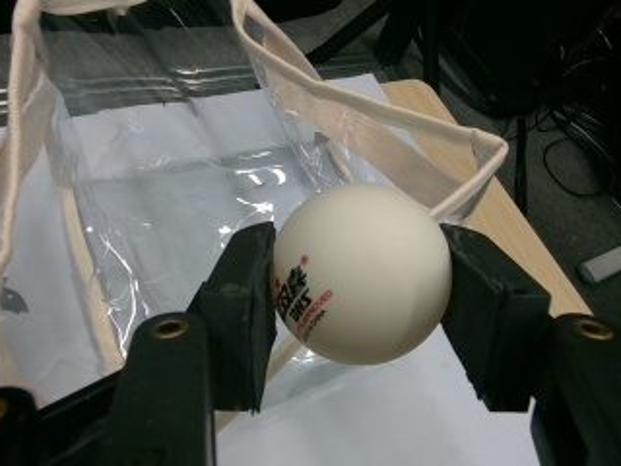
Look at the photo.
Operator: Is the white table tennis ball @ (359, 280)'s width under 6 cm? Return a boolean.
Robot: True
